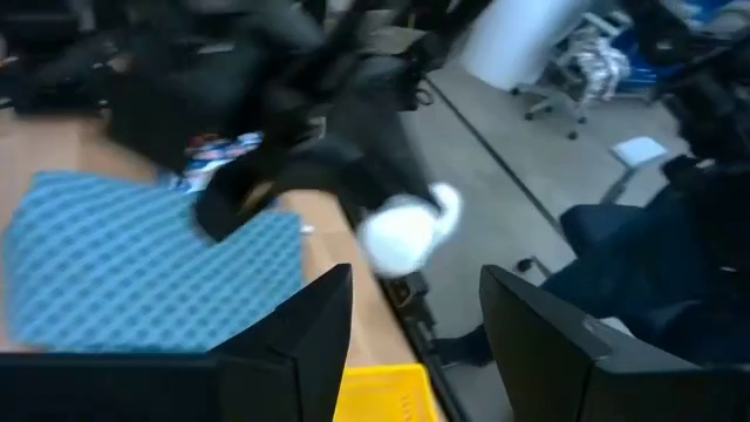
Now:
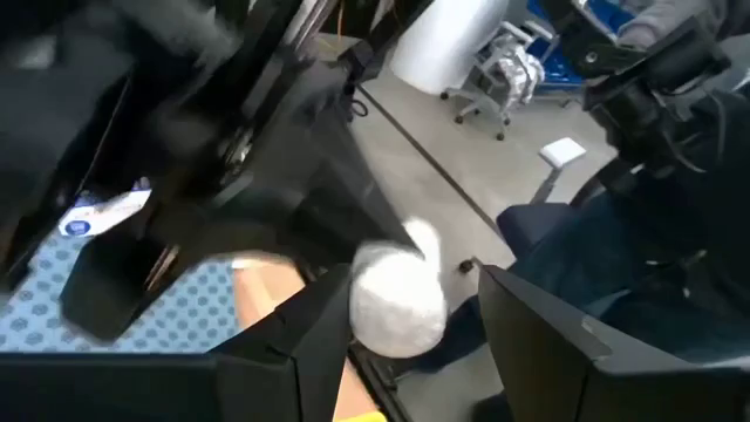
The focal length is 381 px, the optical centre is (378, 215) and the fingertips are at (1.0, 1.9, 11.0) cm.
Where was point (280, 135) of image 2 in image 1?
[346, 108]
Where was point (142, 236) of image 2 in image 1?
[250, 165]
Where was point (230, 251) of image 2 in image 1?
[307, 188]
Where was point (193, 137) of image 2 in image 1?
[288, 103]
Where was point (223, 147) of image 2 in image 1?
[305, 112]
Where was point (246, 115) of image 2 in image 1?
[322, 90]
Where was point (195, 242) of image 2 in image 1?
[286, 175]
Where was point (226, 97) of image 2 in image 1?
[308, 77]
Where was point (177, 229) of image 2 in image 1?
[272, 166]
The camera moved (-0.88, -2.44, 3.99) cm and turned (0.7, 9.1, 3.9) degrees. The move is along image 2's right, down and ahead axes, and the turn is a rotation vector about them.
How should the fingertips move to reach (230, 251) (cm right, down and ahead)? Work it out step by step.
Match in image 1: (307, 188)
Lens distortion: small
Corrected for the turn = (307, 188) rotated by (-0.7, -9.1, -3.9) degrees = (240, 199)
Parallax in y = 199 - 251 = -52 px
Pixels from centre = 199 - 215 = -16 px
Depth = (focal length * move down - pixels from centre * move ahead) / parallax = (381 * (-2.44) - (-16) * 3.99) / (-52) = (-929.64 - (-63.84)) / (-52) = -865.8 / (-52) = 16.6 cm
Right of the camera = (x - centre x) * depth / focal length = (230 - 378) * 16.6 / 381 = -6.4 cm
Down from the camera = (y - centre y) * depth / focal length = (251 - 215) * 16.6 / 381 = 1.6 cm
From the fingertips = (right, down, depth) - fingertips = (-6.4, 1.6, 16.6) - (1.0, 1.9, 11.0) = (-7.4, -0.3, 5.6) cm
Between the fingers? no
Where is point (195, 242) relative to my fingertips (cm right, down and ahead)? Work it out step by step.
Match in image 1: (286, 175)
Lens distortion: small
Corrected for the turn = (286, 175) rotated by (-0.7, -9.1, -3.9) degrees = (216, 186)
Parallax in y = 186 - 242 = -56 px
Pixels from centre = 186 - 215 = -29 px
Depth = (focal length * move down - pixels from centre * move ahead) / parallax = (381 * (-2.44) - (-29) * 3.99) / (-56) = (-929.64 - (-115.71)) / (-56) = -813.93 / (-56) = 14.5 cm
Right of the camera = (x - centre x) * depth / focal length = (195 - 378) * 14.5 / 381 = -7.0 cm
Down from the camera = (y - centre y) * depth / focal length = (242 - 215) * 14.5 / 381 = 1.0 cm
From the fingertips = (right, down, depth) - fingertips = (-7.0, 1.0, 14.5) - (1.0, 1.9, 11.0) = (-8.0, -0.9, 3.5) cm
Between the fingers? no
